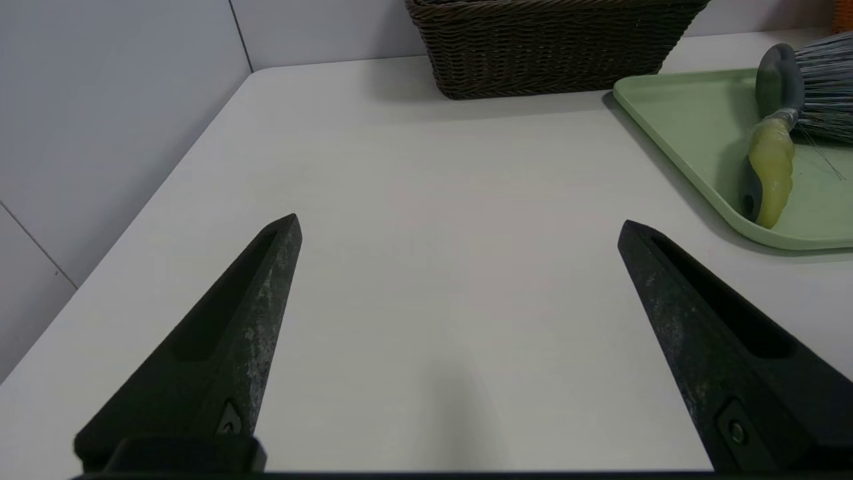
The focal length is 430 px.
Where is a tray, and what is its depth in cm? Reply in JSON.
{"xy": [694, 111], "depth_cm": 40.0}
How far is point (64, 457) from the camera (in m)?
0.19
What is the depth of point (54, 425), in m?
0.20
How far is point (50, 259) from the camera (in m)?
0.28
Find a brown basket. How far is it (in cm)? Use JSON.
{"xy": [510, 47], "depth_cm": 41.1}
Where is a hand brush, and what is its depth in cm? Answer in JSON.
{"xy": [804, 79], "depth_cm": 34.6}
